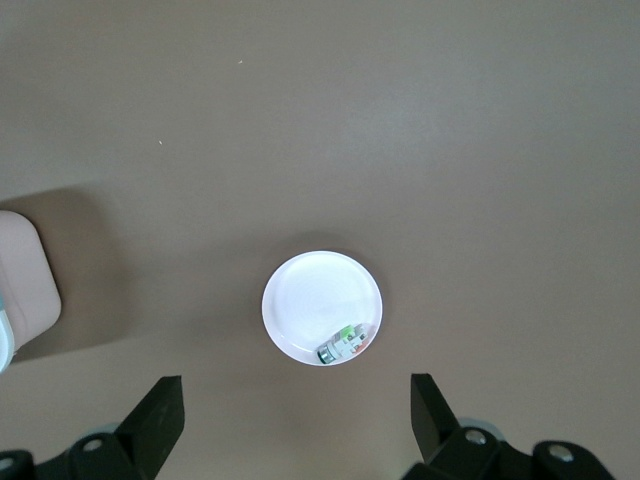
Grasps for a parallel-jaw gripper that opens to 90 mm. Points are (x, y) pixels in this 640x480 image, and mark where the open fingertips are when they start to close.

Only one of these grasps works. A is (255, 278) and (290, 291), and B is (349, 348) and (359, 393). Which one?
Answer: A

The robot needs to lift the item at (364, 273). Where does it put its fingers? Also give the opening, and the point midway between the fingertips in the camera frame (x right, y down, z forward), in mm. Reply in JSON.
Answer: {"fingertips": [[257, 299], [281, 301]], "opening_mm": 38, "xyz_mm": [-83, 93, 608]}

